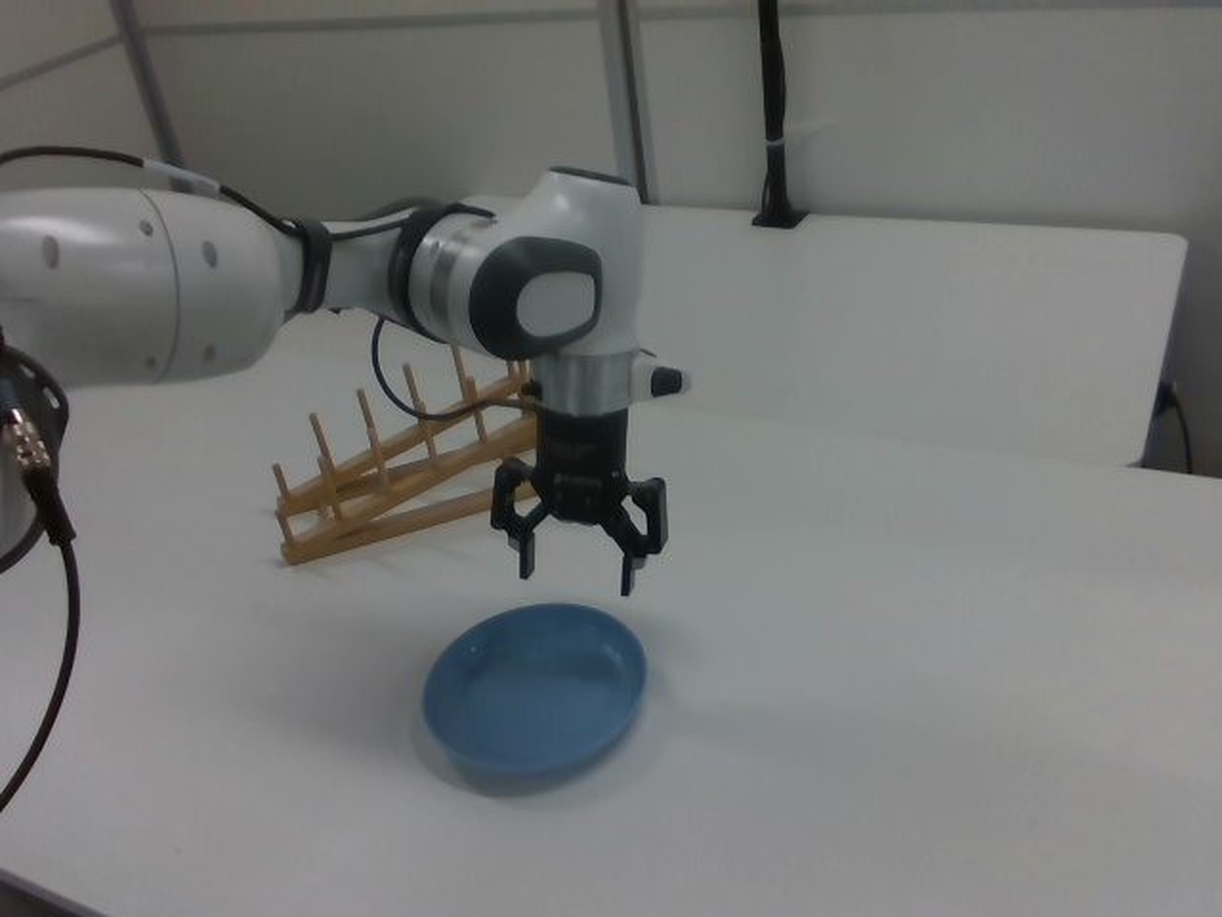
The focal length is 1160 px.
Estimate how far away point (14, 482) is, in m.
0.531
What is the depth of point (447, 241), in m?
0.815
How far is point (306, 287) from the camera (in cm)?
80.7
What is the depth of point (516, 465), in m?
0.975
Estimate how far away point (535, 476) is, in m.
0.959
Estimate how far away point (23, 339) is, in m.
0.577
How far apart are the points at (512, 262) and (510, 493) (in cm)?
24.9
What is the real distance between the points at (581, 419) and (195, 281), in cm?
36.5
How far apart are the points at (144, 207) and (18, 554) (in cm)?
19.8
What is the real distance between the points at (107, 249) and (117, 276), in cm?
1.4
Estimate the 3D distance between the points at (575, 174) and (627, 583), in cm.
33.9
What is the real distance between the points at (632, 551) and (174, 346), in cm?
43.6
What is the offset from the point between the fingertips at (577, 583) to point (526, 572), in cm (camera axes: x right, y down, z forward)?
-4.4, -1.0, -0.1
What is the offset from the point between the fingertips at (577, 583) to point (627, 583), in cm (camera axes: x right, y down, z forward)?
4.2, -0.3, -2.6
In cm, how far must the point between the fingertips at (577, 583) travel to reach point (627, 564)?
5.7
